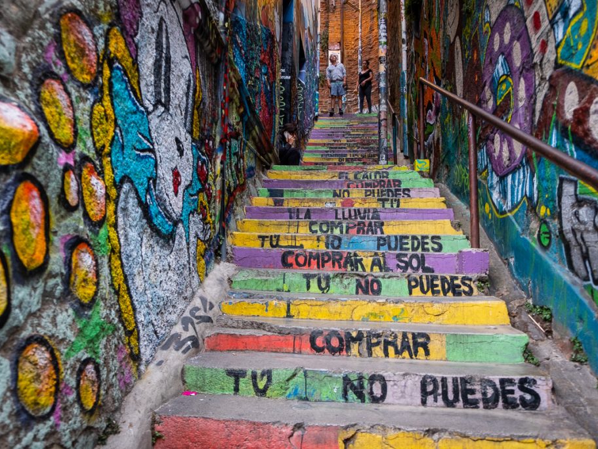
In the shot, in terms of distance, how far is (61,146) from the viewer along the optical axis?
1.50 meters

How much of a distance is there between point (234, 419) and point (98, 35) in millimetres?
1901

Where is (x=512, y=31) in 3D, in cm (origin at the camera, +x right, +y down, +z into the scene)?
(163, -147, 301)

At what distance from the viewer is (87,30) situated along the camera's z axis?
1686 mm

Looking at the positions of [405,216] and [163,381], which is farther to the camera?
[405,216]

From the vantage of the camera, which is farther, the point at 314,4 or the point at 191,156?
the point at 314,4

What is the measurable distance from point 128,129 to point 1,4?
78 centimetres

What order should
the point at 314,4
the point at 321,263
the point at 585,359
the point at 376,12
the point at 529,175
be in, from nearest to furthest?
the point at 585,359 < the point at 529,175 < the point at 321,263 < the point at 314,4 < the point at 376,12

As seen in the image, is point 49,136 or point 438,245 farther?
point 438,245

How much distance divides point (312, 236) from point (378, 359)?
1425 mm

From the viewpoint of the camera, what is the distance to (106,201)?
1.79 m

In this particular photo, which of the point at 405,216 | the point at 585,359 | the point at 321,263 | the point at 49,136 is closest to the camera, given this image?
the point at 49,136

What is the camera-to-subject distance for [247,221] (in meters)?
3.92

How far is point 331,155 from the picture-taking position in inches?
338

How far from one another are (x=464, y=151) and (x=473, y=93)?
1.83 ft

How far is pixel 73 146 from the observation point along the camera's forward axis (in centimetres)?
157

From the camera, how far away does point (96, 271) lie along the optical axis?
1.68 metres

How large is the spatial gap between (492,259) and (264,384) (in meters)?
2.13

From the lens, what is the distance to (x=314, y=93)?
48.8 ft

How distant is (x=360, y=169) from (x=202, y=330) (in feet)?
11.0

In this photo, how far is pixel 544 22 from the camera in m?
2.55

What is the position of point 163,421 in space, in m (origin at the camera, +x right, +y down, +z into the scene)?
(-0.66, 0.96, 1.89)

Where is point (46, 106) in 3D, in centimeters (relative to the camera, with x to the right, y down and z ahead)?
(-93, -43, 143)
